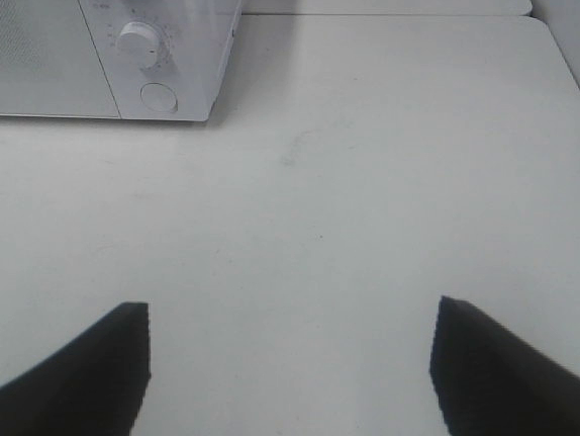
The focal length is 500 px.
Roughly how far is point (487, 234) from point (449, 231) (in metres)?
0.033

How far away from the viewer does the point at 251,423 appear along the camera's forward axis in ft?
1.142

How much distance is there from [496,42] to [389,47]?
134 mm

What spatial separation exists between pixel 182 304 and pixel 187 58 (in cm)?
22.6

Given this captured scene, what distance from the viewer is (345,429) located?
34.4 centimetres

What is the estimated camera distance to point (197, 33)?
0.462 meters

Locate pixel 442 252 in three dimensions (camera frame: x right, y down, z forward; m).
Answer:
(0.130, 0.029, 0.433)

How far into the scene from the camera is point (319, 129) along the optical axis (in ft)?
1.759

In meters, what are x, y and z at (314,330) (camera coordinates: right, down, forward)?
(0.019, 0.086, 0.389)

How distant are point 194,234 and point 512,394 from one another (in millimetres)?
386

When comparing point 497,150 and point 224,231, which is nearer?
point 224,231

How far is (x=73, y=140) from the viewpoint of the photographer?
53.6cm

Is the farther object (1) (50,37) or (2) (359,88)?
(2) (359,88)

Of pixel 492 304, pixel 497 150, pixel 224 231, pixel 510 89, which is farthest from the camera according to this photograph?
pixel 510 89

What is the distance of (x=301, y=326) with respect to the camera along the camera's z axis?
1.286ft

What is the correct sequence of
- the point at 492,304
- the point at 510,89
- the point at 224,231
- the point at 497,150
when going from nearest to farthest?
the point at 492,304 < the point at 224,231 < the point at 497,150 < the point at 510,89

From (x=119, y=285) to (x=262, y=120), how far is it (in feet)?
0.767

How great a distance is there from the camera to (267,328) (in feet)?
1.285

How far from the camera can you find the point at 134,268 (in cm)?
43.0

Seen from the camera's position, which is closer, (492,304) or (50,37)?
(492,304)

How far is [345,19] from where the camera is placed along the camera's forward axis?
67.5 centimetres

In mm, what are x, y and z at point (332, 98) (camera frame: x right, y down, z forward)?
(49, -135, 569)

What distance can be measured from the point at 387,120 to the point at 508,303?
234 millimetres
